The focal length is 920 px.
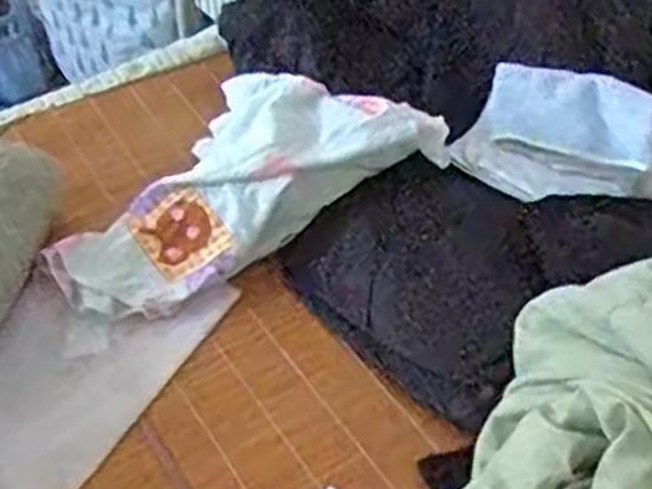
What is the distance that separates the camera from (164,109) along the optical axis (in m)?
1.125

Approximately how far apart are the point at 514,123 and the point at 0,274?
0.541m

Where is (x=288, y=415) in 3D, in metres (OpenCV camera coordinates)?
(-0.032, 0.146, 0.810)

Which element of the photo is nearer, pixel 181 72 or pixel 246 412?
pixel 246 412

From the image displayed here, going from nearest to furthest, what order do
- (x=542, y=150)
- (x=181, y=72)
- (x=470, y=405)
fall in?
(x=470, y=405) < (x=542, y=150) < (x=181, y=72)

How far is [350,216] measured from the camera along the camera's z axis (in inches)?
36.75

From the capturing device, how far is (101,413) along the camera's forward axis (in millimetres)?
806

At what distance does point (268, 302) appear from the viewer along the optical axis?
90.6 cm

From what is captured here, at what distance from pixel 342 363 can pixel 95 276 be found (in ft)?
0.819

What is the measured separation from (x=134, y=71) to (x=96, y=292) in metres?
0.432

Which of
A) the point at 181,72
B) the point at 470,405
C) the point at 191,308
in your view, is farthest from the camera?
the point at 181,72

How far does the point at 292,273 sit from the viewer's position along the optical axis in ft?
3.056

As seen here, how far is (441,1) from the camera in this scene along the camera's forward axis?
1.170 m

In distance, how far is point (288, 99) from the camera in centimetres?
94.3

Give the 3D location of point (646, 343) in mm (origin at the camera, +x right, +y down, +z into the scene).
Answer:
(212, 64, 617)

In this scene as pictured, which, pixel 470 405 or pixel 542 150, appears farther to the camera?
pixel 542 150

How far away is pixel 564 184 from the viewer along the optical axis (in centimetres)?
96.0

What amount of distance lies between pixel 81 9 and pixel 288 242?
3.060ft

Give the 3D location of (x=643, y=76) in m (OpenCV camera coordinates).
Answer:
(0.404, -0.214, 1.156)

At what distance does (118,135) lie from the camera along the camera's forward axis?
3.606ft

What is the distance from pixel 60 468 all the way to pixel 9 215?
0.250 meters

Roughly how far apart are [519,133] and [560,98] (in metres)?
0.059
